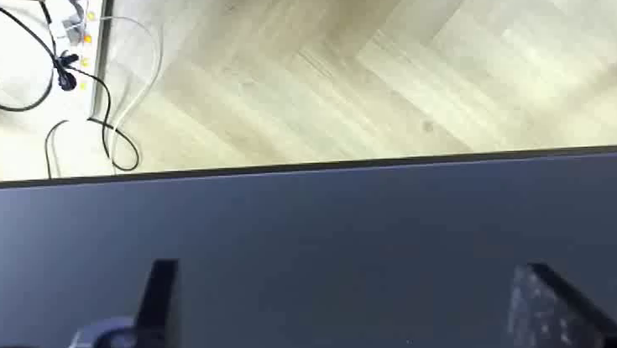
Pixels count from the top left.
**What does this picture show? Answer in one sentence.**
It shows a gripper's view of an empty dark blue-grey surface, with a light patterned floor, a power strip and some cables beyond its edge.

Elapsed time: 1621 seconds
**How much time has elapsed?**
1621 seconds

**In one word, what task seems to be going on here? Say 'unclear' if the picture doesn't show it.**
Unclear

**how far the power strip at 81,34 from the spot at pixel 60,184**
0.89 metres.

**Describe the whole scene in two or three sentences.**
A plain dark blue-grey surface fills the lower part of the view, with blurry dark gripper fingers at the bottom left and bottom right. Beyond its straight edge is a pale wood-look floor with a herringbone pattern. A white power strip with black and white cables lies at the upper left.

